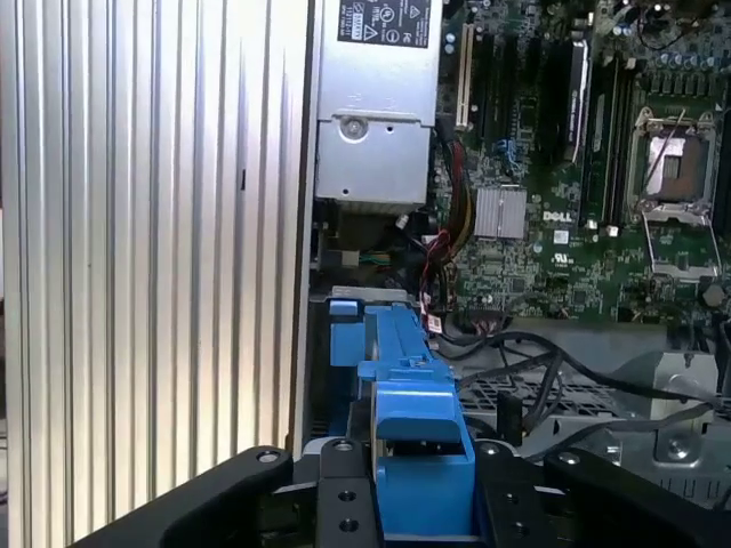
Relative to the camera, the point at (577, 276) sits at a depth of four hundred twenty-two millimetres.
Looking through the camera, the point at (344, 499) is about ninety-two millimetres away.
When the point at (81, 411) and the point at (352, 139) are compared by camera distance, the farther is the point at (81, 411).
The scene depth at the point at (690, 379) is three hundred forty-two millimetres.
The point at (155, 188) appears at a camera distance of four hundred forty millimetres.
The scene depth at the point at (383, 491) is one hundred millimetres.
